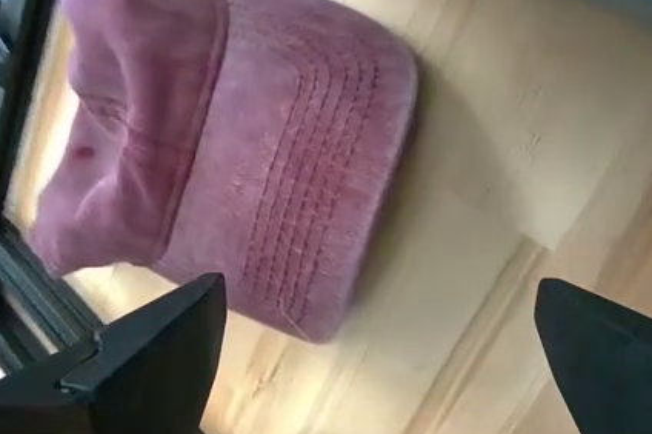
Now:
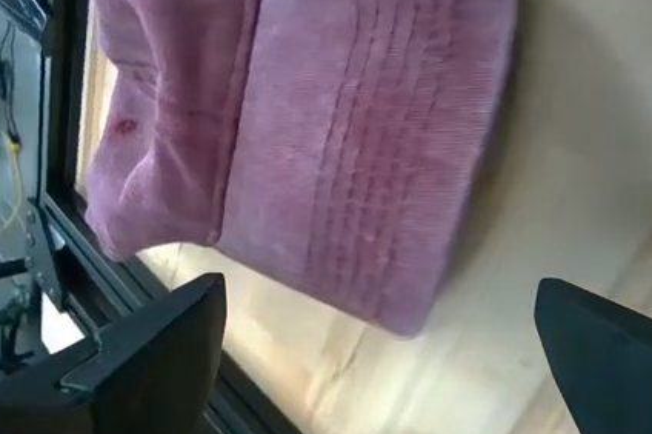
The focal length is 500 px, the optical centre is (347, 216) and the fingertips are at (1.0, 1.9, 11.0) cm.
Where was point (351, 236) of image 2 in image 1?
[283, 250]
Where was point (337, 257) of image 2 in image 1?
[270, 268]
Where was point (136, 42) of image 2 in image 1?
[111, 82]
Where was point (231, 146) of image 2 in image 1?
[186, 174]
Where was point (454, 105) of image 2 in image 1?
[369, 150]
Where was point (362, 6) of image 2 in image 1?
[304, 73]
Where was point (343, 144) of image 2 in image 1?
[283, 175]
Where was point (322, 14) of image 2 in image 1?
[272, 76]
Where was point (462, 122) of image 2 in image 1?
[374, 162]
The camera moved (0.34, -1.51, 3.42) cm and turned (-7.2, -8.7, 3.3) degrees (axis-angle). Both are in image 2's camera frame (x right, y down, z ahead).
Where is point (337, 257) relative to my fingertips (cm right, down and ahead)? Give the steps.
Same point in image 1: (270, 268)
Lens distortion: small
Corrected for the turn = (270, 268) rotated by (7.2, 8.7, -3.3) degrees = (348, 207)
Parallax in y = 207 - 257 = -50 px
Pixels from centre = 207 - 216 = -9 px
Depth = (focal length × move down - pixels from centre × move ahead) / parallax = (500 × (-1.51) - (-9) × 3.42) / (-50) = (-755 - (-30.78)) / (-50) = -724.22 / (-50) = 14.5 cm
Right of the camera = (x - centre x) × depth / focal length = (337 - 347) × 14.5 / 500 = -0.3 cm
Down from the camera = (y - centre y) × depth / focal length = (257 - 216) × 14.5 / 500 = 1.2 cm
From the fingertips = (right, down, depth) - fingertips = (-0.3, 1.2, 14.5) - (1.0, 1.9, 11.0) = (-1.3, -0.7, 3.5) cm
Between the fingers? no
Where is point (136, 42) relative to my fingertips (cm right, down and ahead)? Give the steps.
Same point in image 1: (111, 82)
Lens distortion: small
Corrected for the turn = (111, 82) rotated by (7.2, 8.7, -3.3) degrees = (182, 34)
Parallax in x = 182 - 136 = 46 px
Pixels from centre = 182 - 347 = -165 px
Depth = (focal length × move right - pixels from centre × move ahead) / parallax = (500 × 0.34 - (-165) × 3.42) / 46 = (170 - (-564.3)) / 46 = 734.3 / 46 = 16.0 cm
Right of the camera = (x - centre x) × depth / focal length = (136 - 347) × 16.0 / 500 = -6.8 cm
Down from the camera = (y - centre y) × depth / focal length = (42 - 216) × 16.0 / 500 = -5.6 cm
From the fingertips = (right, down, depth) - fingertips = (-6.8, -5.6, 16.0) - (1.0, 1.9, 11.0) = (-7.8, -7.5, 5.0) cm
Between the fingers? no
